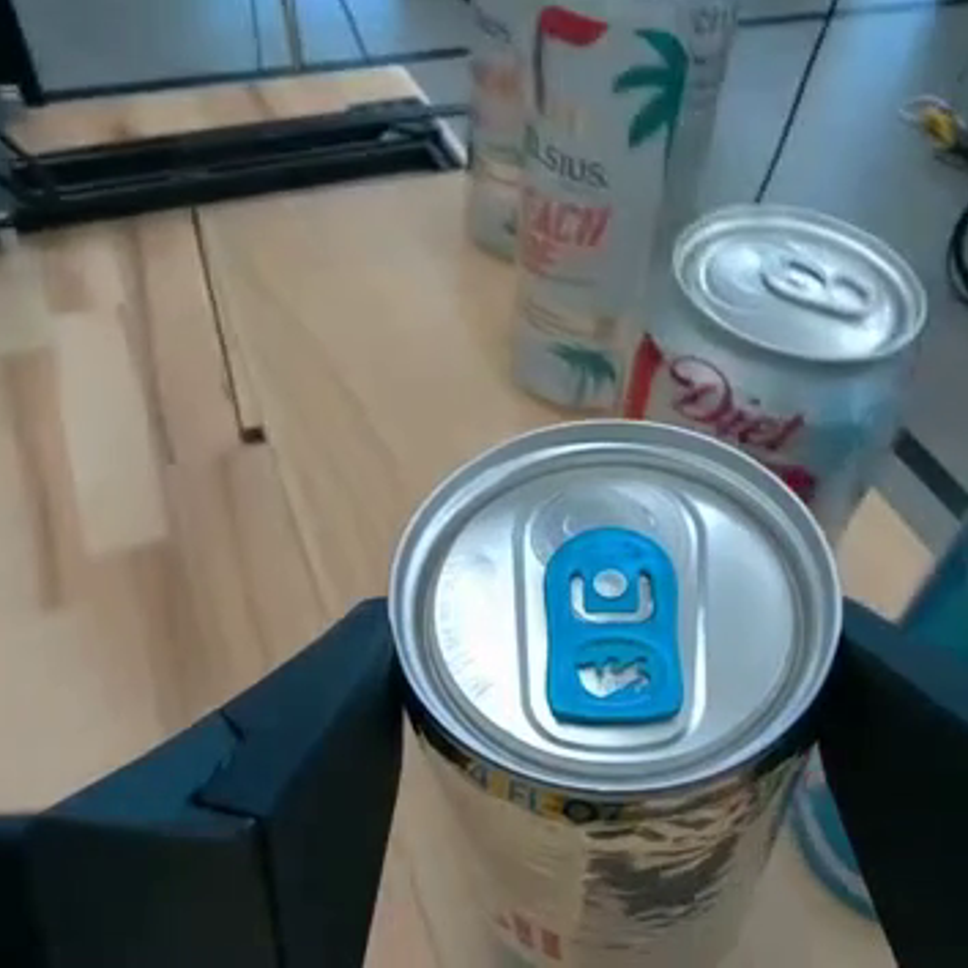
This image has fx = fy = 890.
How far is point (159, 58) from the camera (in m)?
2.669
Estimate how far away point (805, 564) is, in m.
0.102
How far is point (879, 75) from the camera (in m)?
2.989
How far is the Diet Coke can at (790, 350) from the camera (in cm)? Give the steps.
Physical size ~ 6.0 cm
Edge pixels: (657, 272), (900, 415)
Apparent size = sqrt((900 - 657)**2 + (415 - 272)**2) = 282 px
Depth = focal length * physical size / apparent size = 890 * 6.0 / 282 = 18.9 cm
